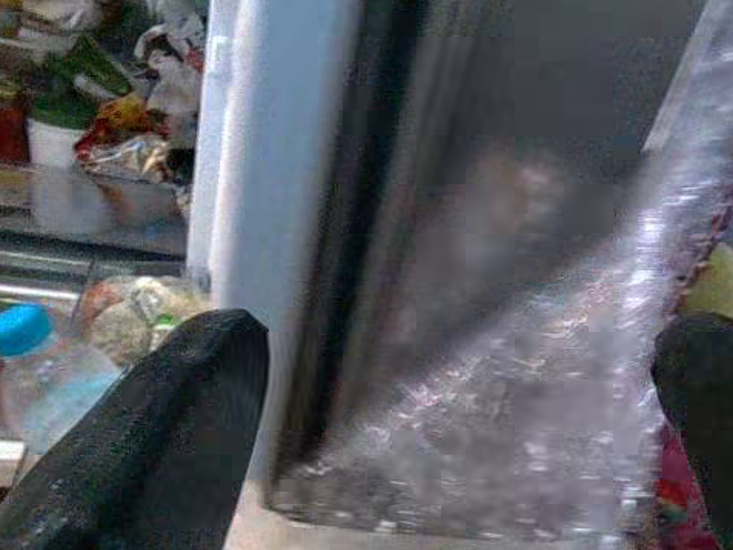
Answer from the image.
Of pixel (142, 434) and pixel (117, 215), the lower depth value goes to pixel (142, 434).
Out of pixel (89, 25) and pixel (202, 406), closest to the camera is pixel (202, 406).
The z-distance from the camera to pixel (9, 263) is 83.5 centimeters.
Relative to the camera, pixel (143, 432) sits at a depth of 6.7 centimeters.
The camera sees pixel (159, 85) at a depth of 83.4 centimeters.
